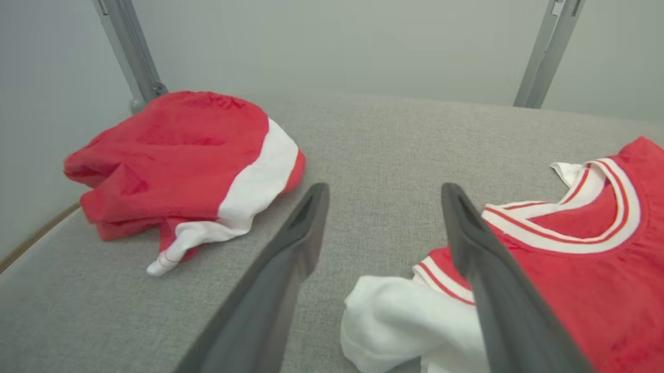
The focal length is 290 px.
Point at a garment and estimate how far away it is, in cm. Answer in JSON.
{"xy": [191, 166], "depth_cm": 22.8}
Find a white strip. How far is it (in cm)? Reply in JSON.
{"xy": [258, 184], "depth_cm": 22.2}
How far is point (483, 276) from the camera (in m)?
0.072
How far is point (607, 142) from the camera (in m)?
0.353
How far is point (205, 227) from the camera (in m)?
0.200
